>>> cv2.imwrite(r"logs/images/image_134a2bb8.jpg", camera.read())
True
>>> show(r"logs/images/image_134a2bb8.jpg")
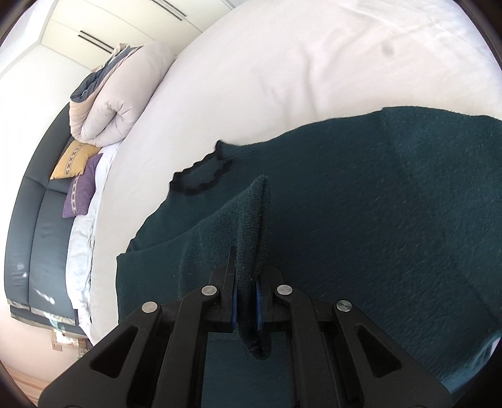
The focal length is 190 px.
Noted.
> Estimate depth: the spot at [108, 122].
The camera is 0.879 m from the spot at [108, 122].
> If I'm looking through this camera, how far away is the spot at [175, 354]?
Roughly 0.045 m.
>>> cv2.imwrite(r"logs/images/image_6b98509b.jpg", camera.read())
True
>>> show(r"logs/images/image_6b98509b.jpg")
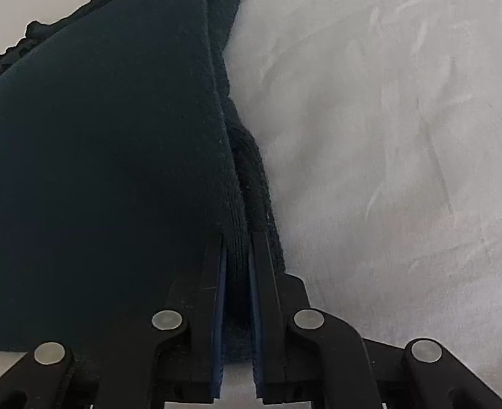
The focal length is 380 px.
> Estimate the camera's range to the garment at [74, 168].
Depth: 0.178 m.
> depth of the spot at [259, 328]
Close to 0.082 m.
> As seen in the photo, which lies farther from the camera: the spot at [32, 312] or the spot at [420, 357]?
Farther: the spot at [32, 312]
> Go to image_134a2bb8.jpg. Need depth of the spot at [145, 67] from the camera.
I'd say 0.782 m.
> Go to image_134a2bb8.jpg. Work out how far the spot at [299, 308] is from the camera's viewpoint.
Somewhere near 0.070 m.
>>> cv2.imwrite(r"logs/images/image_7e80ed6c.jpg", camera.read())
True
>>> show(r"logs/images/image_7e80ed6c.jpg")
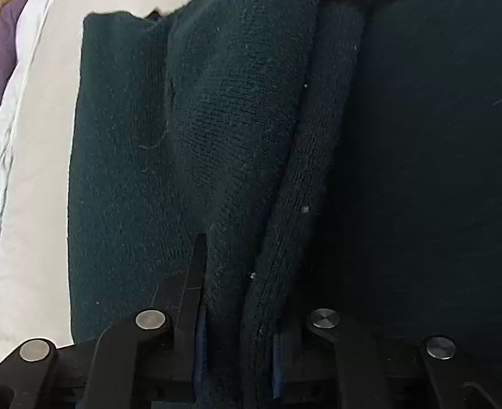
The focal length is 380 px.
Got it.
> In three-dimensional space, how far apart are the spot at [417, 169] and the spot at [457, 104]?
The distance is about 0.025 m.
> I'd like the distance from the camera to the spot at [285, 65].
The depth is 0.103 m.
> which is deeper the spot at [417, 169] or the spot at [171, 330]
The spot at [417, 169].
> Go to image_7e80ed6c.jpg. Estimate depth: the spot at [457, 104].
0.107 m.
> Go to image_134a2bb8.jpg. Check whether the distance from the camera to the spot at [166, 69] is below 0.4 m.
no
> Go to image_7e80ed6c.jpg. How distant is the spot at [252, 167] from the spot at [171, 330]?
Approximately 0.047 m.
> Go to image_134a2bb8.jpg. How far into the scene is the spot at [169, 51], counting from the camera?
About 0.905 m from the camera.
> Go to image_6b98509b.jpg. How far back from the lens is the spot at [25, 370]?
The spot at [25, 370] sits about 0.062 m away.
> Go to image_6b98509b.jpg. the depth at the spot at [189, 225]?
Approximately 0.148 m.
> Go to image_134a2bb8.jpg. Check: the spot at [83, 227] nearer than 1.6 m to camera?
yes
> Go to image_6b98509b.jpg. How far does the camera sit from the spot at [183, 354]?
Around 0.076 m.
